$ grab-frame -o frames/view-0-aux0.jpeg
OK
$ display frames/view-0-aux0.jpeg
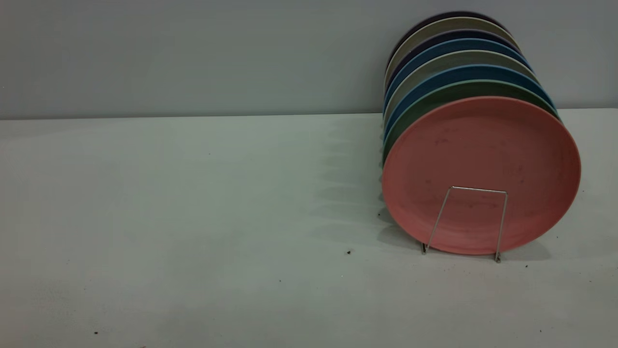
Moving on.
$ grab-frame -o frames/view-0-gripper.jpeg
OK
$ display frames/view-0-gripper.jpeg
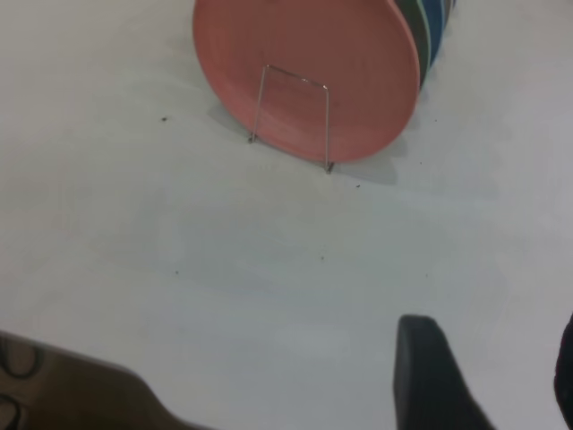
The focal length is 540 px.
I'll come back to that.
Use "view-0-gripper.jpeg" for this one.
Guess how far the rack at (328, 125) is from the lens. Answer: Around 19.8 inches.
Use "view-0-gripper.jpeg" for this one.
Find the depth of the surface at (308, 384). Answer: Maybe 16.3 inches.
